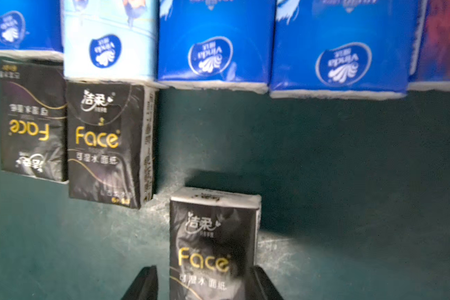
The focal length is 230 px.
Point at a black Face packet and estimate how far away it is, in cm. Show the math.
Location: (215, 220)
Opposite edges: (170, 253), (254, 262)
Apparent size = sqrt((254 - 170)^2 + (262 - 253)^2) = 84 px
Real size: about 4.1 cm
Depth = focal length * real size / apparent size = 230 * 4.1 / 84 = 11.2 cm
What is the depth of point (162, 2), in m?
0.10
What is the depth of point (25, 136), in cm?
13.3
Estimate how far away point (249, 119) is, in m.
0.13
